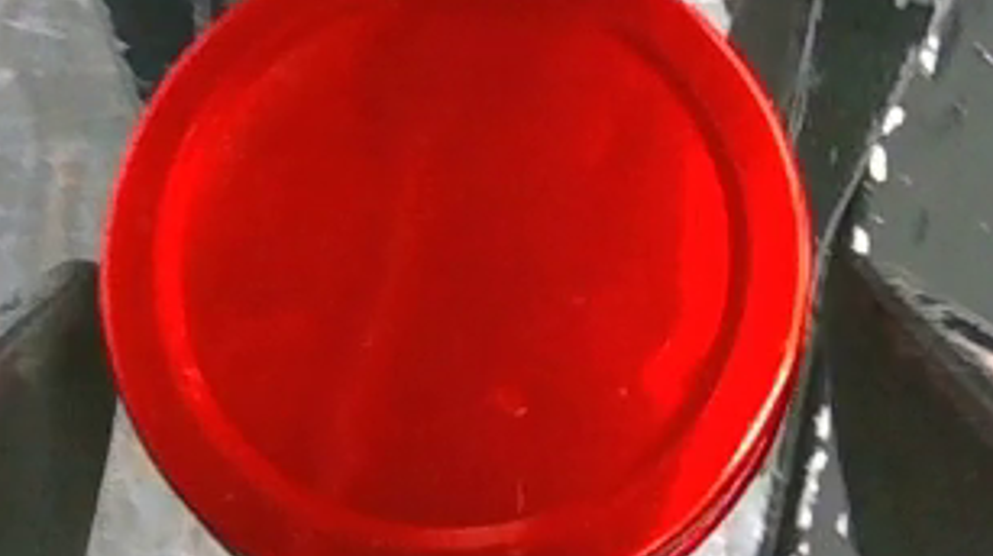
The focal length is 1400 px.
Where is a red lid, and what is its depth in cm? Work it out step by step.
Position in the image: (457, 260)
Opposite edges: (109, 220), (798, 342)
Size in pixels = sqrt((798 - 109)^2 + (342 - 220)^2) = 700 px
True size ≈ 5.9 cm
Depth = focal length * true size / size in pixels = 1400 * 5.9 / 700 = 11.8 cm
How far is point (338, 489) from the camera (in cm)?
11.1
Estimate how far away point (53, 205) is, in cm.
31.4
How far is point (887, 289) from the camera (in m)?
0.127
